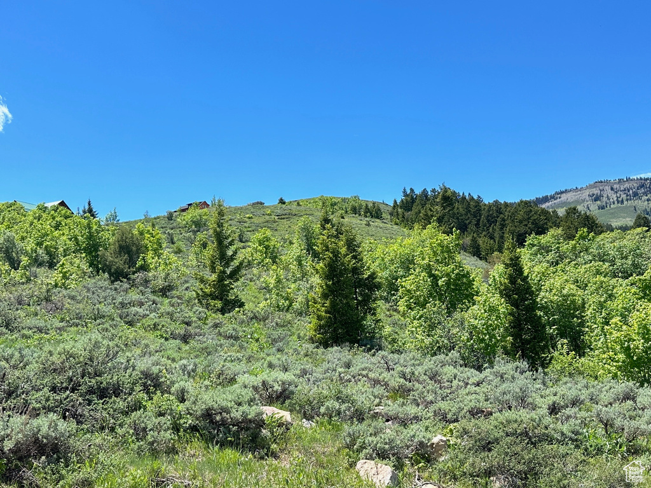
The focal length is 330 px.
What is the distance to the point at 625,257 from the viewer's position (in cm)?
4059

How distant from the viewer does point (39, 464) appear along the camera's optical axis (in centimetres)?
451

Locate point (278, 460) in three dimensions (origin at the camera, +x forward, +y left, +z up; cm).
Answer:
(542, 77, -351)

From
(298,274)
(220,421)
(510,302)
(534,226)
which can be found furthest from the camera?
(534,226)

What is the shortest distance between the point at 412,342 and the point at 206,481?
49.4 feet

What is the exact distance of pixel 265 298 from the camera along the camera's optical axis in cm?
2783

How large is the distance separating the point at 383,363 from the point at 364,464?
23.3ft

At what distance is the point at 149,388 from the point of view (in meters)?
6.94

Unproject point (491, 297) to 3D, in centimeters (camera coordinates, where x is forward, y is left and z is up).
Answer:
(1888, -939, -300)

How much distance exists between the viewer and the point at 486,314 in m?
18.1

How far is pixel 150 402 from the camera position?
20.7ft

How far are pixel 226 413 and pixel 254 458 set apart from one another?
104cm

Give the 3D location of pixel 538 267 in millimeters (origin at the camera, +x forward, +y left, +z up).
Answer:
(28203, -17999, -1958)

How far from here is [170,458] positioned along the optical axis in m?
5.16

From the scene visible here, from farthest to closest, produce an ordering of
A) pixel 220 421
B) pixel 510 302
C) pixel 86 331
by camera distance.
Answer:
pixel 510 302 > pixel 86 331 > pixel 220 421

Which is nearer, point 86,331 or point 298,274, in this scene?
point 86,331

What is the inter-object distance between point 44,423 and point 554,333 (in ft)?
78.5

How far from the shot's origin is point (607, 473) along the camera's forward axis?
4.57 meters

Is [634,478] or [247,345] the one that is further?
[247,345]

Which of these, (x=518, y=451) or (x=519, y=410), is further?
(x=519, y=410)

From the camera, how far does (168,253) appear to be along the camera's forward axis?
36156 millimetres

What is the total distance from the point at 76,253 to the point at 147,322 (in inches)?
817

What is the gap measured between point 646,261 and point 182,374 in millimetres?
50492
